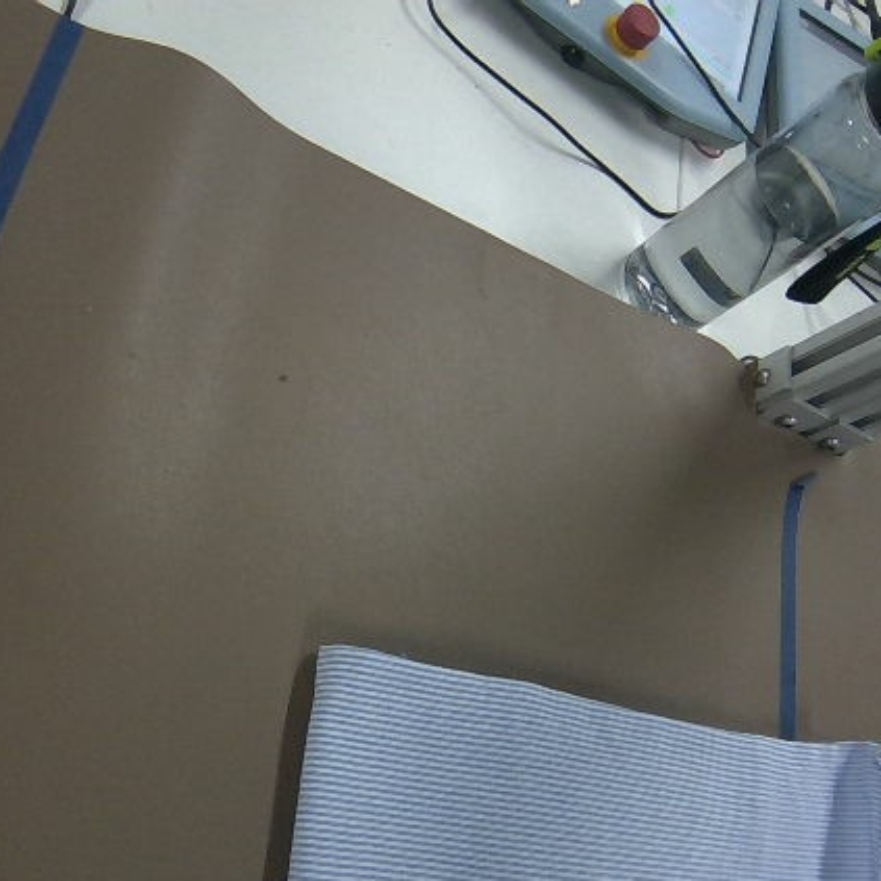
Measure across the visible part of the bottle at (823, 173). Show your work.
True size ~ 6.7 cm
Endpoints: (787, 127), (861, 221)
Size in the image = sqrt((861 - 787)**2 + (221 - 127)**2) = 120 px
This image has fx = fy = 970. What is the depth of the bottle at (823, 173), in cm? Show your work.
Depth = focal length * true size / size in the image = 970 * 6.7 / 120 = 54.2 cm
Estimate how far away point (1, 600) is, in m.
0.311
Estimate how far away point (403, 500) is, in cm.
39.2
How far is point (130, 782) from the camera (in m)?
0.312
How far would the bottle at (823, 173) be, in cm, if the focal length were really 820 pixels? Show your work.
Depth = focal length * true size / size in the image = 820 * 6.7 / 120 = 45.8 cm
